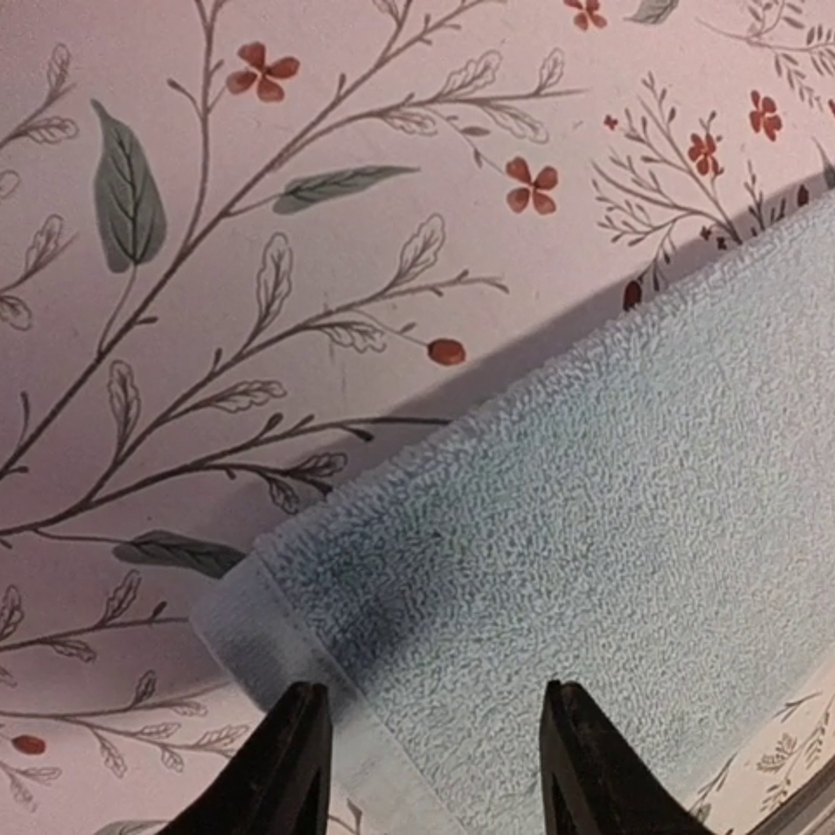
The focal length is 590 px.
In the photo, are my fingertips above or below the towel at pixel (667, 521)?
Below.
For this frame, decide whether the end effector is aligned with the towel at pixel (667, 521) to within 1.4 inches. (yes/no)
No.
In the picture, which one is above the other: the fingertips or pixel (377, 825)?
The fingertips.
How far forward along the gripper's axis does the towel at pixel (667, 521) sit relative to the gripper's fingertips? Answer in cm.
Roughly 5.1 centimeters.
